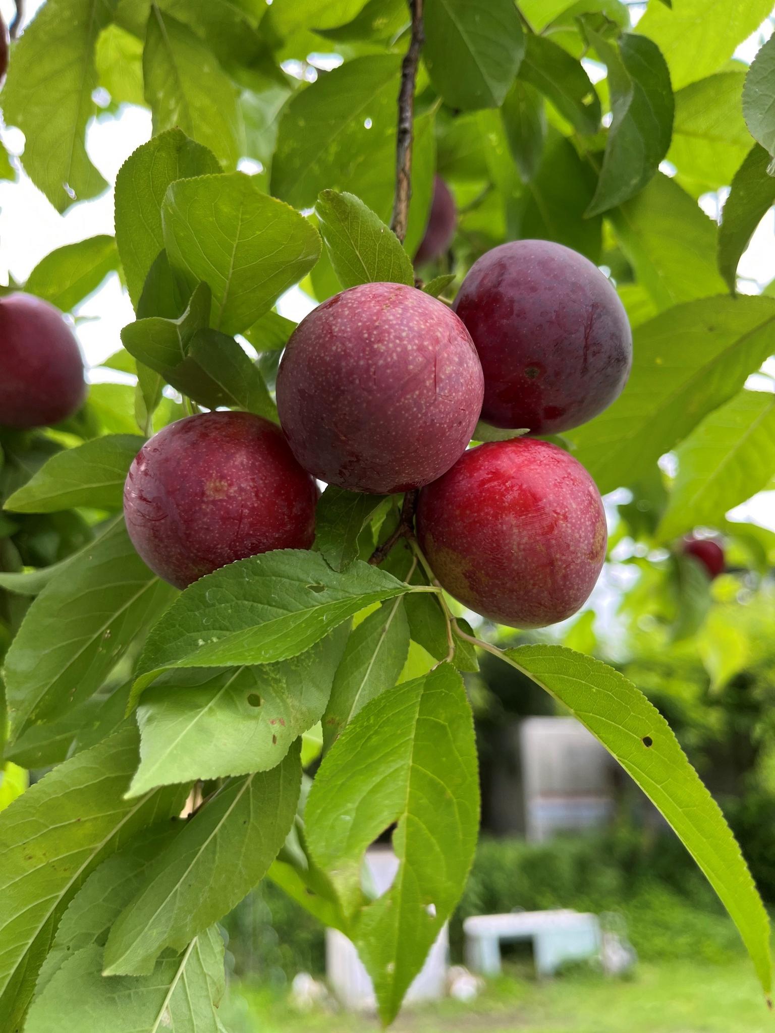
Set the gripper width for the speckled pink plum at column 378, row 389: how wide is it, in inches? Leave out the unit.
2.0
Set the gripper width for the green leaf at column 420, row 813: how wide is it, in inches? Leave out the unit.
1.5
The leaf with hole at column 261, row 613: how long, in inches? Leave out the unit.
2.7
